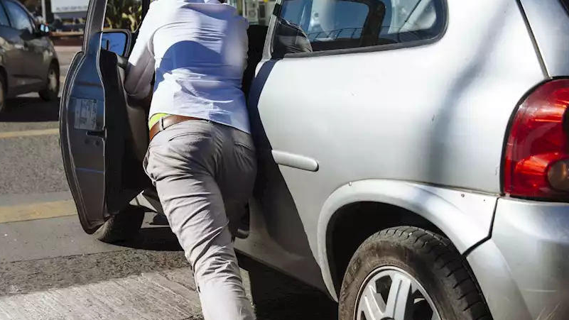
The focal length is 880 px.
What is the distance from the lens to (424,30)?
8.66ft

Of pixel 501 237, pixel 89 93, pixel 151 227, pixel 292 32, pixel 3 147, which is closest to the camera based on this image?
pixel 501 237

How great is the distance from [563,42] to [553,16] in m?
0.08

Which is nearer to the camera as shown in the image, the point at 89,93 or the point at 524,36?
the point at 524,36

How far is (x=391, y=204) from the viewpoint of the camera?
103 inches

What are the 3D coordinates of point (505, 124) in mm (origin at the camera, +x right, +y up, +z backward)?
(556, 89, -2252)

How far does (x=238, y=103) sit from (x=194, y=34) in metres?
0.36

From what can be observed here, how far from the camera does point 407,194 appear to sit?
250 cm

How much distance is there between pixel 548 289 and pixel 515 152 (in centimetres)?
35

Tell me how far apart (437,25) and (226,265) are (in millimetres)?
1050

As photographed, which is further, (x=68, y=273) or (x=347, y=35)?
(x=68, y=273)

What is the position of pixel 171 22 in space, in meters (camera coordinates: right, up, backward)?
(-0.45, 0.55, -3.52)

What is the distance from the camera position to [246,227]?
3568mm

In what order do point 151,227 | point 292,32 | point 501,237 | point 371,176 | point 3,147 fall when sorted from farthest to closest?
point 3,147, point 151,227, point 292,32, point 371,176, point 501,237

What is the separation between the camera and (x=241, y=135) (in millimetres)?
3237

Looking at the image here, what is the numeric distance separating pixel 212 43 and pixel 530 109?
1.56 m

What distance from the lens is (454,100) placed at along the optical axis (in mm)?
2395

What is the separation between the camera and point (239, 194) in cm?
325

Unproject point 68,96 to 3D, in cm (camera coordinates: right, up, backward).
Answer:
(-100, 29, -405)

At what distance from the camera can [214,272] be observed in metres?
2.94

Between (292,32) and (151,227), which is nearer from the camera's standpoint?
(292,32)

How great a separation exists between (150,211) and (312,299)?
1.12 metres

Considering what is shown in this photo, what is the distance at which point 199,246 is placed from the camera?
3.01m
